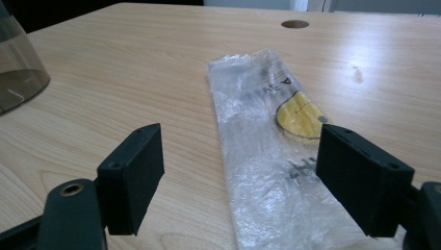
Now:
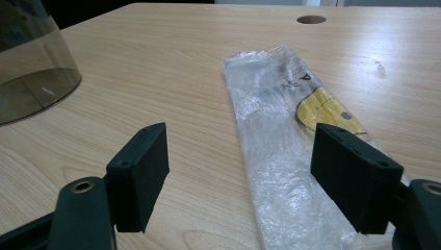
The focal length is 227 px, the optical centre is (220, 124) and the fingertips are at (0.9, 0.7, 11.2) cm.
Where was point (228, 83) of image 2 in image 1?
[211, 86]
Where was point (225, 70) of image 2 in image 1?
[208, 73]
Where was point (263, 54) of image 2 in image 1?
[247, 58]
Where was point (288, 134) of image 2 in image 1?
[267, 137]
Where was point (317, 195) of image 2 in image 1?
[291, 197]
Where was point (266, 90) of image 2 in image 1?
[248, 93]
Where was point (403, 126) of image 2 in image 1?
[375, 129]
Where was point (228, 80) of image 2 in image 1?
[211, 83]
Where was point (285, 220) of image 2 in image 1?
[259, 221]
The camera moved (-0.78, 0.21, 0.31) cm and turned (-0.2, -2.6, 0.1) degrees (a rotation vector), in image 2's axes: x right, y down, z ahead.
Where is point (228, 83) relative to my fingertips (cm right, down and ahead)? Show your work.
Match in image 1: (211, 86)
Lens distortion: small
Without the rotation = (211, 86) rotated by (0.2, 2.6, -0.1) degrees = (221, 85)
Disparity in x = 221 - 228 = -7 px, too small to triangulate
Depth ≈ 25.6 cm
Right of the camera = (x - centre x) · depth / focal length = (228 - 220) · 25.6 / 227 = 0.9 cm
Down from the camera = (y - centre y) · depth / focal length = (83 - 124) · 25.6 / 227 = -4.6 cm
From the fingertips = (right, down, depth) - fingertips = (0.9, -4.6, 25.6) - (0.9, 0.7, 11.2) = (0.0, -5.3, 14.4) cm
Between the fingers? no
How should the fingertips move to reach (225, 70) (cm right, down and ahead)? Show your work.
Match in image 1: (208, 73)
Lens distortion: small
Without the rotation = (208, 73) rotated by (0.2, 2.6, -0.1) degrees = (218, 72)
Disparity in x = 218 - 225 = -7 px, too small to triangulate
Depth ≈ 27.8 cm
Right of the camera = (x - centre x) · depth / focal length = (225 - 220) · 27.8 / 227 = 0.6 cm
Down from the camera = (y - centre y) · depth / focal length = (70 - 124) · 27.8 / 227 = -6.6 cm
From the fingertips = (right, down, depth) - fingertips = (0.6, -6.6, 27.8) - (0.9, 0.7, 11.2) = (-0.3, -7.3, 16.6) cm
Between the fingers? no
